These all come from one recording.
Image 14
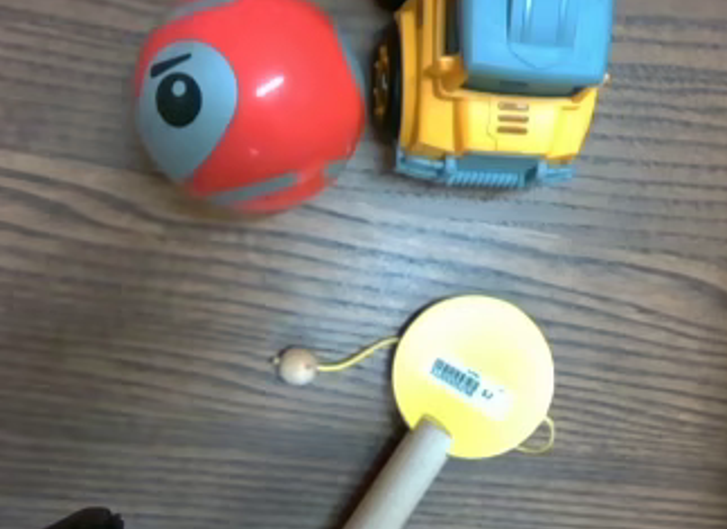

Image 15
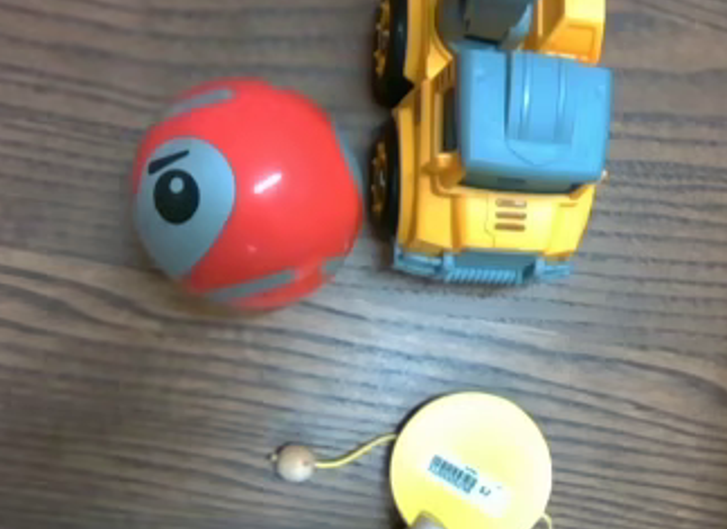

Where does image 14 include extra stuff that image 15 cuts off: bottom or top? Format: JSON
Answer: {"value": "bottom"}
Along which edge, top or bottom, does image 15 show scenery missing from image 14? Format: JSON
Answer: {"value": "top"}
